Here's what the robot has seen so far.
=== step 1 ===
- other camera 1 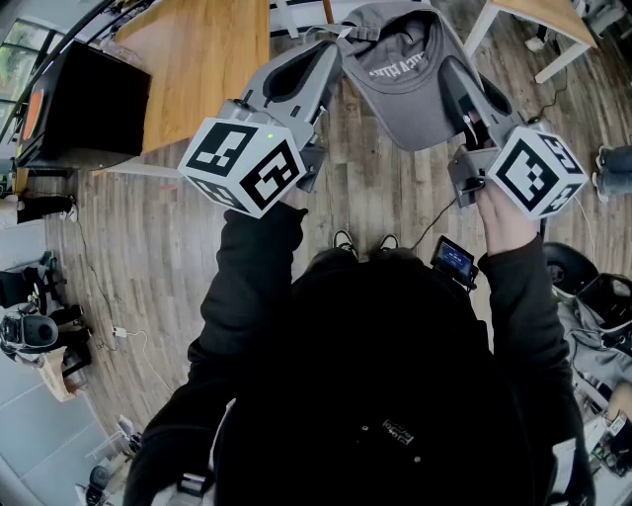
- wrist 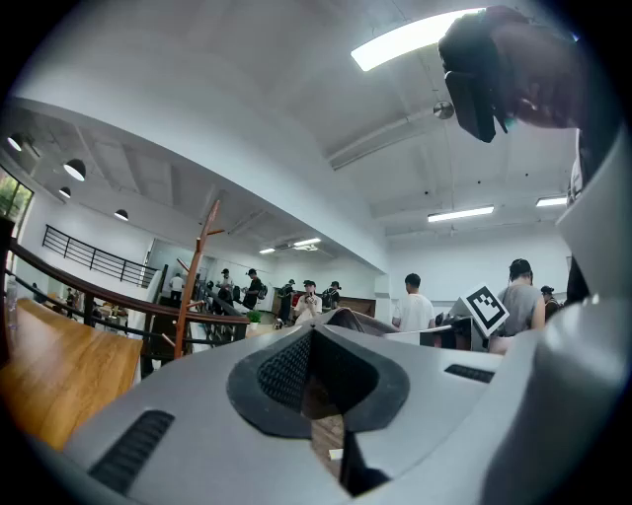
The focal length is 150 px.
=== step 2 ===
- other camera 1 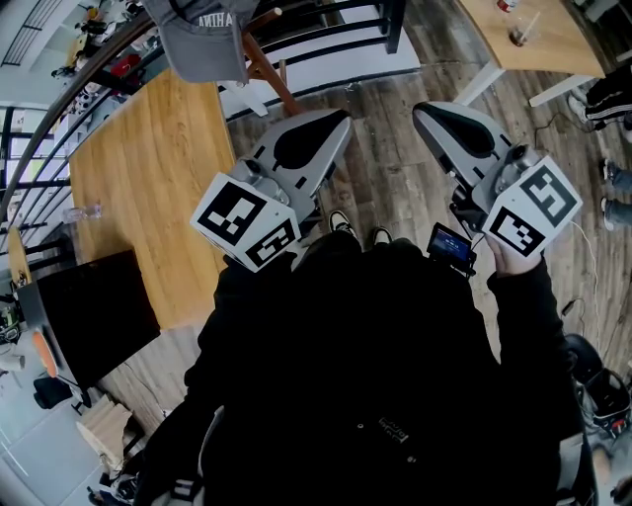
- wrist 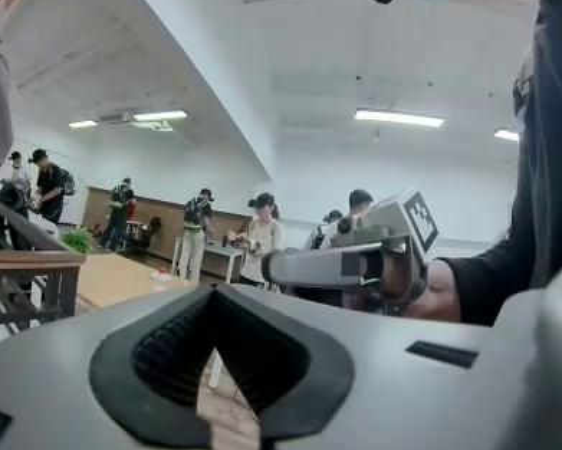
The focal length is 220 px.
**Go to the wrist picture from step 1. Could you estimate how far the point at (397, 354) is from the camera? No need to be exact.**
~60 mm

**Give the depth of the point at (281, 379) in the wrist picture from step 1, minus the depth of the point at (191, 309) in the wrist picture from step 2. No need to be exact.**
-23 mm

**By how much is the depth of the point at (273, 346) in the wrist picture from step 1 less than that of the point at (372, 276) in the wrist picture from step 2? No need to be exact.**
144 mm

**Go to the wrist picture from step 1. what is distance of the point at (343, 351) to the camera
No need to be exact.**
~74 mm

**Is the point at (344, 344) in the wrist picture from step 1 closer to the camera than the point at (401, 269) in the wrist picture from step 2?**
yep

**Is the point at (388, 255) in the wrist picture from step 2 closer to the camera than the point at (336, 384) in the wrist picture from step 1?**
nope

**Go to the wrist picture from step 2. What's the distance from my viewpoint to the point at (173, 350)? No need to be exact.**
~78 mm

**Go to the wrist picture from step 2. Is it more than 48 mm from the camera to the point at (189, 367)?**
yep

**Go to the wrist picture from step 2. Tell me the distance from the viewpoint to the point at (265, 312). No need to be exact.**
~88 mm

